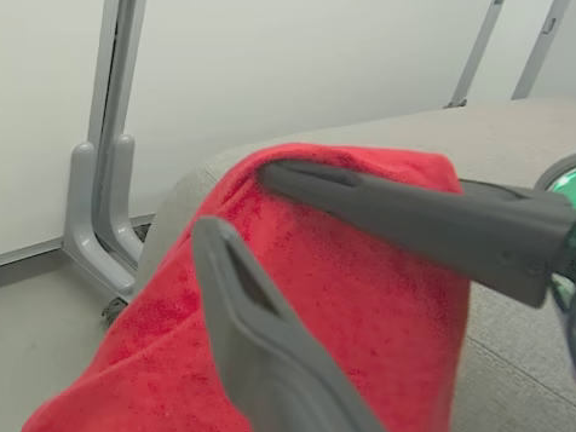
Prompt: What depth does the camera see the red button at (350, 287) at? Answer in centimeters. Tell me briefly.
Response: I can't spot any red button.

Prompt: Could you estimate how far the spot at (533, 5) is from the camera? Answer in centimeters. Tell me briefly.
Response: Depth: 158.5 cm.

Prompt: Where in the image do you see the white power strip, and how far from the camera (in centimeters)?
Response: This image doesn't seem to have a white power strip in it.

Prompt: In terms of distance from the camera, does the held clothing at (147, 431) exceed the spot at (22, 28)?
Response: no

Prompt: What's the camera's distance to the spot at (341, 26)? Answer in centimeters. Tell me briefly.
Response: 119.2 cm from the camera.

